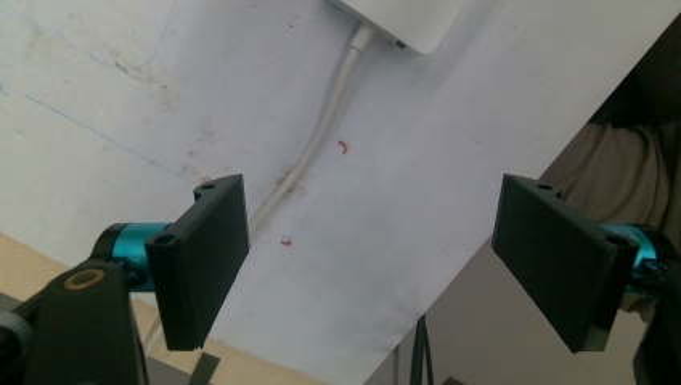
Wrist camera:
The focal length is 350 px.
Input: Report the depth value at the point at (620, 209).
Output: 37.5 centimeters
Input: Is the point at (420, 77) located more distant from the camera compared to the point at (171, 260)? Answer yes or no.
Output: yes
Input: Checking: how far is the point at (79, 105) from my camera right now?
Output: 26.4 centimeters
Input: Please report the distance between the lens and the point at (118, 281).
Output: 6.4 centimeters
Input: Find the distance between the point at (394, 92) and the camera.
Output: 25.6 centimeters
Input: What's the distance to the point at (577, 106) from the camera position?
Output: 25.6 centimeters
